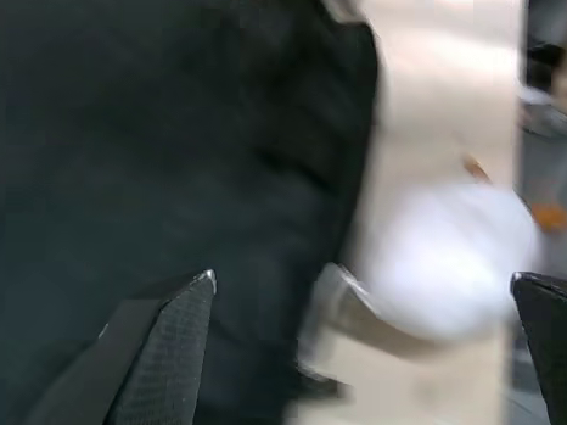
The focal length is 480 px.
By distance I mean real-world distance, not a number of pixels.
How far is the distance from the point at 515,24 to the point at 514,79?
6.8cm

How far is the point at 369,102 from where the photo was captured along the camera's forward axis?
26.5 centimetres

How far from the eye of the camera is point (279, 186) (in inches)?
9.04

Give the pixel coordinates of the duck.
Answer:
[445,261]

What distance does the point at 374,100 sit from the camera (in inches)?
10.58

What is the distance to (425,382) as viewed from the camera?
0.583 ft

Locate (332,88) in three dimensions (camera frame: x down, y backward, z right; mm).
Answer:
(-67, -263, 27)

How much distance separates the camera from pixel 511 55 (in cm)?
30.8

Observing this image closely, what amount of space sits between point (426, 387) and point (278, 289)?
70mm

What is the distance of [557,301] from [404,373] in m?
0.11

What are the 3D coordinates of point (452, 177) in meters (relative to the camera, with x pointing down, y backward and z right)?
(-0.017, -0.234, 0.083)

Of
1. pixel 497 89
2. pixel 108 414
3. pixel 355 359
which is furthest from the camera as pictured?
pixel 497 89

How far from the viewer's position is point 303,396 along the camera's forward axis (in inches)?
6.77

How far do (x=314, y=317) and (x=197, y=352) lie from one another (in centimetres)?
10.3

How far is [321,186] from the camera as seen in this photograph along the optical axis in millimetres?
230

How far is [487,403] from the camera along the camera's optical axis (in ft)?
0.57

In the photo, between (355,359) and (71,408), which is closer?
(71,408)
